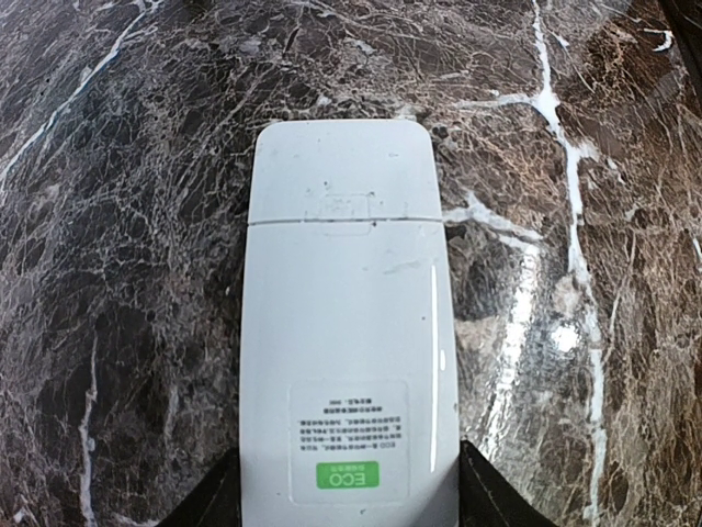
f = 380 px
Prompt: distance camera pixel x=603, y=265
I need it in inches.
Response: 4.4 inches

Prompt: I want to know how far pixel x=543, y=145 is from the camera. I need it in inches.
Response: 5.0 inches

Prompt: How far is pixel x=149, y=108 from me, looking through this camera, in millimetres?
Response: 138 millimetres

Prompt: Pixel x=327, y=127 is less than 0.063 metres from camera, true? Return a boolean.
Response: False

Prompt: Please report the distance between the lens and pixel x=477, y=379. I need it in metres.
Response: 0.102 metres

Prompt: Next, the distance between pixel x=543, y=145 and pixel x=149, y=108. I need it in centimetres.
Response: 16.3 centimetres

